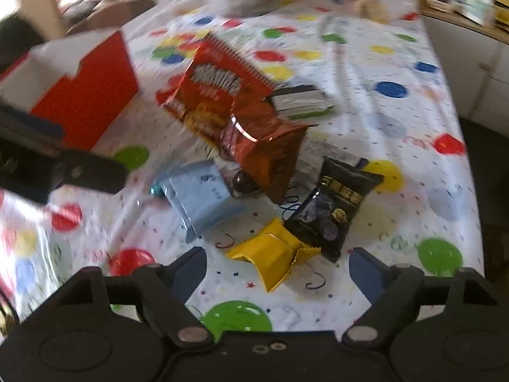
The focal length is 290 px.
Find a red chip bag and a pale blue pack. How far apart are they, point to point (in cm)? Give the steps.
Red chip bag: pixel (216, 92), depth: about 28.7 cm
Pale blue pack: pixel (200, 196), depth: about 24.7 cm
Difference across the image: about 10.8 cm
Depth difference = 28.7 - 24.7 = 4.0 cm
Straight-line distance = sqrt(difference across the image^2 + depth difference^2) = sqrt(10.8^2 + 4.0^2) = 11.5 cm
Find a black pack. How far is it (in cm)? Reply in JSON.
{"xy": [335, 207], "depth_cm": 23.0}
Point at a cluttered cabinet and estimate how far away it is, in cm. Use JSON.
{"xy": [490, 38], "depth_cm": 60.0}
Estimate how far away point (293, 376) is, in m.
0.046
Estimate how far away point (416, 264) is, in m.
0.222
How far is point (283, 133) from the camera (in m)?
0.224
